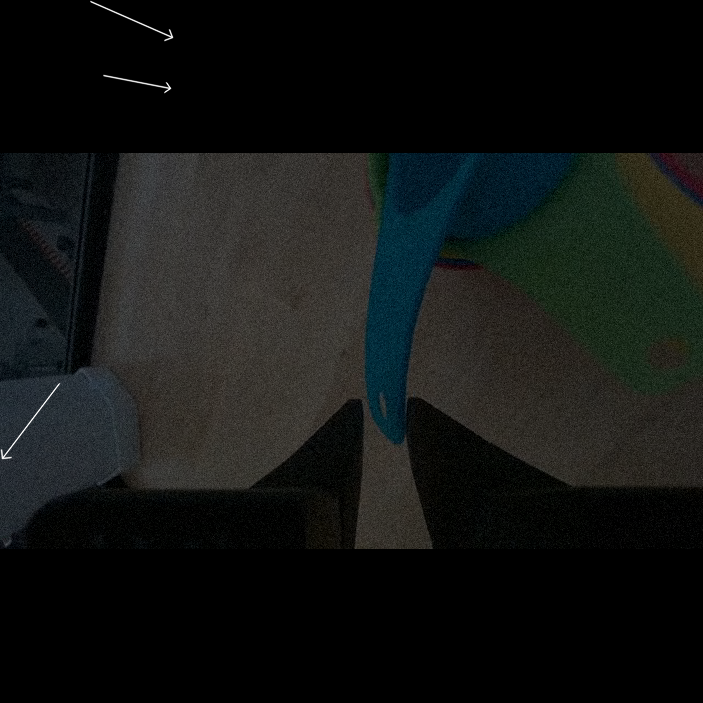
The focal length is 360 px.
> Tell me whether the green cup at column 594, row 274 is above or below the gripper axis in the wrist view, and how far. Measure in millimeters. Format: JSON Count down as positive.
{"down_mm": -37}
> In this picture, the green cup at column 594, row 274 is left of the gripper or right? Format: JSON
{"answer": "right"}
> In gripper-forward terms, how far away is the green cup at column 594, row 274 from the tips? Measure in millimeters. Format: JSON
{"answer_mm": 51}
